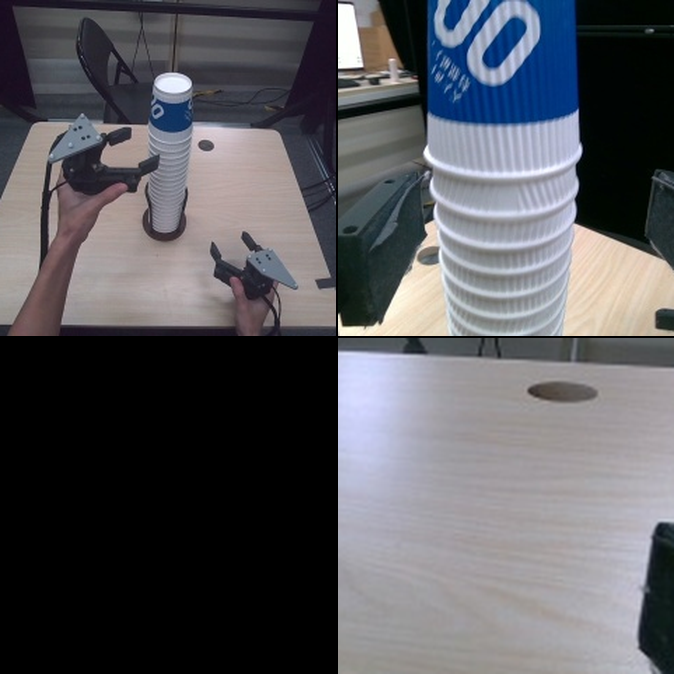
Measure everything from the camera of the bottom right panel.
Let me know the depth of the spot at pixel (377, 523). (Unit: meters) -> Approximately 0.266 metres
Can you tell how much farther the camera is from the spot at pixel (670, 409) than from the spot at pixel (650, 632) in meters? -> Approximately 0.316 metres
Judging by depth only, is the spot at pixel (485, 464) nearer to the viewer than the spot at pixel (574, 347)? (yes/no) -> Yes
